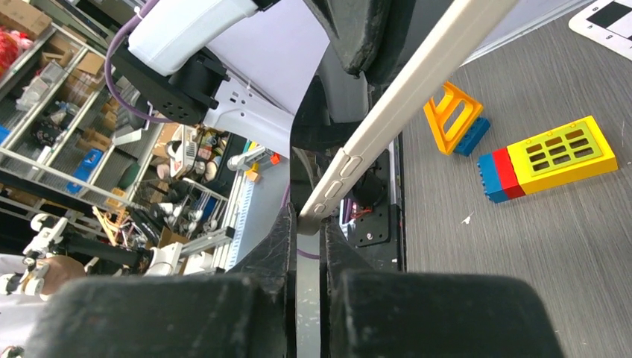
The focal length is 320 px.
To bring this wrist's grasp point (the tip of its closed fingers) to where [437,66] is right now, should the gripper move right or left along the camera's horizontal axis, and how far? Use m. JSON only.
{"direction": "right", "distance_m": 0.031}

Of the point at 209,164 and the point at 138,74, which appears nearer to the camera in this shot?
the point at 138,74

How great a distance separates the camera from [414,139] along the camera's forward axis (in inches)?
24.27

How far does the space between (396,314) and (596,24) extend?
0.65 m

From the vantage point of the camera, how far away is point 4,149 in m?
2.82

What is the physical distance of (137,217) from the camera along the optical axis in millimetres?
2583

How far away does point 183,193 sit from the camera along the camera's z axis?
2699mm

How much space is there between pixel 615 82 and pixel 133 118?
0.80m

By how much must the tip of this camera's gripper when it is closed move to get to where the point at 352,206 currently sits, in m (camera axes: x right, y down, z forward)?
(0.070, 0.036, 0.479)

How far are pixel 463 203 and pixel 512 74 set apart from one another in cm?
24.0

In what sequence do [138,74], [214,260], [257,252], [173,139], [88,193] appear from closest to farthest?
[257,252] < [138,74] < [214,260] < [173,139] < [88,193]

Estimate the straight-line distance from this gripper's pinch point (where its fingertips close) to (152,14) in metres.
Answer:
0.29

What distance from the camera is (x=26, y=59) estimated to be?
10.013 feet

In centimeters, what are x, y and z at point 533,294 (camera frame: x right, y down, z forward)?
(2.3, 1.2, 3.3)

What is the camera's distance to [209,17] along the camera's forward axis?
0.30 metres

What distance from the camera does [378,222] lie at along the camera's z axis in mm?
564

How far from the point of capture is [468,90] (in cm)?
58.1

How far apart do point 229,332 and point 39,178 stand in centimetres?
404.8

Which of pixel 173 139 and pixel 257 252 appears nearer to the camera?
pixel 257 252

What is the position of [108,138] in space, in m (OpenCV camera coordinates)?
(-2.290, -0.456, 3.491)

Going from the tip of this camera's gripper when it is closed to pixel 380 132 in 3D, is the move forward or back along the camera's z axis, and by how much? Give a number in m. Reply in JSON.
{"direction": "back", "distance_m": 0.057}

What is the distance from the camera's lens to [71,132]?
10.624 ft

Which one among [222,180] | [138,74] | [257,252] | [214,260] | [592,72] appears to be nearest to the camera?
[257,252]

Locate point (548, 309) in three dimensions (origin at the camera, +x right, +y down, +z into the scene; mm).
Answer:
(257, 145, 356)

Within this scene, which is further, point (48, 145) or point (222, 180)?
point (48, 145)

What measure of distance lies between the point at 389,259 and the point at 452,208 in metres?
0.13

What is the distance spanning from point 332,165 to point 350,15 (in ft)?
0.16
